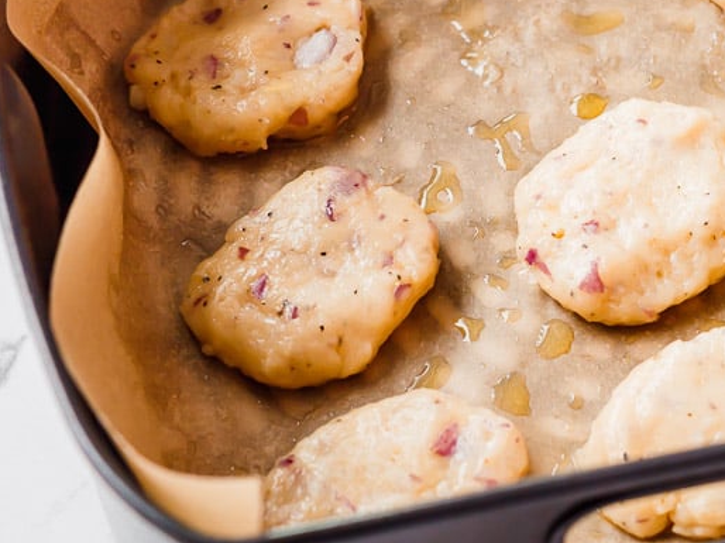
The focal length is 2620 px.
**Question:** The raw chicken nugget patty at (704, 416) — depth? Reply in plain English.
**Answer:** It's 594mm away.

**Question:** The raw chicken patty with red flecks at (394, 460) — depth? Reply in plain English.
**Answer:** It's 586mm away.

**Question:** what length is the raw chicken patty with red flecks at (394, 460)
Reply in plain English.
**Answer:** Around 58mm, longest side.

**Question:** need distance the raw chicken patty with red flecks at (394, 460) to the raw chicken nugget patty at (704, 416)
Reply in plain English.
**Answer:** Roughly 71mm in a straight line.

